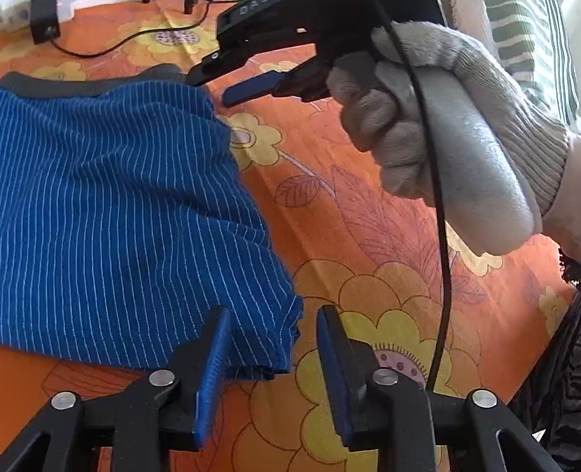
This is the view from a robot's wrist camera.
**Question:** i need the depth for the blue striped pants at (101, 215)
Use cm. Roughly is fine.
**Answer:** 15

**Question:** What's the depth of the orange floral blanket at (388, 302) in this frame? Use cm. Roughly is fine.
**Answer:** 20

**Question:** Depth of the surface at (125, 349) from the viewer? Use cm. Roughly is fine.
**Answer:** 13

